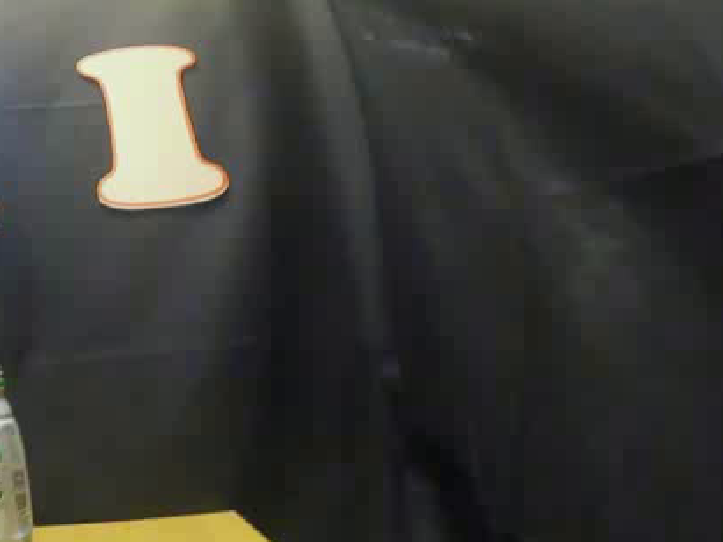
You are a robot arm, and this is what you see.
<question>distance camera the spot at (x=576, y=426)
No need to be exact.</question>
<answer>0.52 metres</answer>
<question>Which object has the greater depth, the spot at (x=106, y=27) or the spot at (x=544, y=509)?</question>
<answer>The spot at (x=106, y=27)</answer>
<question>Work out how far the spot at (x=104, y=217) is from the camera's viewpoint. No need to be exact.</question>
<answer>0.63 metres</answer>
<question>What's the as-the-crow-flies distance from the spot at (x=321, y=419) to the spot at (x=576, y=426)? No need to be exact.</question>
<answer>0.33 metres</answer>
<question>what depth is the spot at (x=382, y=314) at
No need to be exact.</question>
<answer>0.79 metres</answer>
